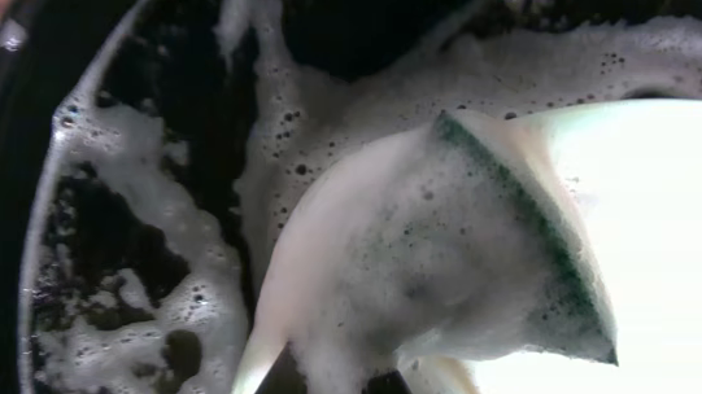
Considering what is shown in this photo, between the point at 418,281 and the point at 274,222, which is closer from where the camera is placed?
the point at 418,281

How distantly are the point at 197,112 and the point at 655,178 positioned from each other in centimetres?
11.7

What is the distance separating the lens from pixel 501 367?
0.345ft

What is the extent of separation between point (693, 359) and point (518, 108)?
7.3cm

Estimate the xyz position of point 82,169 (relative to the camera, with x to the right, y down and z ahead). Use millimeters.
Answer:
(-81, -8, 122)

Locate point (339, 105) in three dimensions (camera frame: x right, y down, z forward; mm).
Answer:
(-3, -25, 114)

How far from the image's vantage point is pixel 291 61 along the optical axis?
0.114 m

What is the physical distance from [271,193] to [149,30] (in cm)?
5.8

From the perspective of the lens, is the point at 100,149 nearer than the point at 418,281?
No

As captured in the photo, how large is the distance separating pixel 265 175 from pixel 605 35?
0.306ft

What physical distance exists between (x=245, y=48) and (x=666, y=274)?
11.9 cm

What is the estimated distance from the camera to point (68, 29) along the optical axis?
12.0cm

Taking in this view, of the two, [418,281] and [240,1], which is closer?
[418,281]

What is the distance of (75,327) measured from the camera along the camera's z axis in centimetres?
12.6

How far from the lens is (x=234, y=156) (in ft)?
0.385

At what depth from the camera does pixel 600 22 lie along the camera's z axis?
0.106 m

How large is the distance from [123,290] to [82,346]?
2.4 centimetres

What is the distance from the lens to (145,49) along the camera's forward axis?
118 millimetres

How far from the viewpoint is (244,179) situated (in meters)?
0.118

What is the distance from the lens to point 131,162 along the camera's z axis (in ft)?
0.395

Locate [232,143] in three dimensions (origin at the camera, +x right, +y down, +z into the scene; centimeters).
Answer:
(-3.3, -1.5, 11.7)
